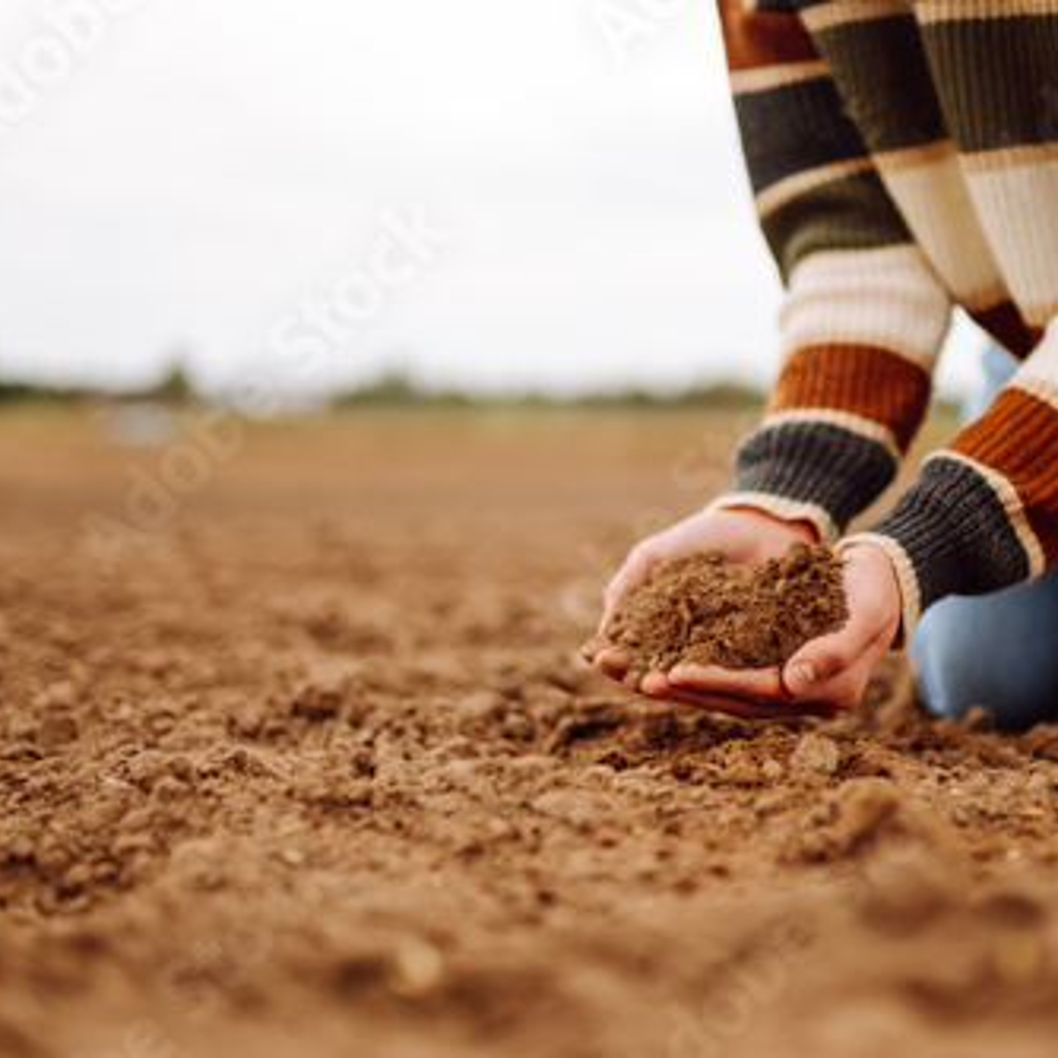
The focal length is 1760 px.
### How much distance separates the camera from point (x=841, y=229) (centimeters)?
117.5 centimeters.

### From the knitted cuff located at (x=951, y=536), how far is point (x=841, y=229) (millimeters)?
291 millimeters.

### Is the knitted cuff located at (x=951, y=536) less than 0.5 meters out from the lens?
Nope.

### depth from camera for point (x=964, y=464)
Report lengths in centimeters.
98.6 centimeters.

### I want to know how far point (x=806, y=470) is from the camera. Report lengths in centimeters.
109.2 centimeters.

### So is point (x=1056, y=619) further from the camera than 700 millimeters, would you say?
Yep.

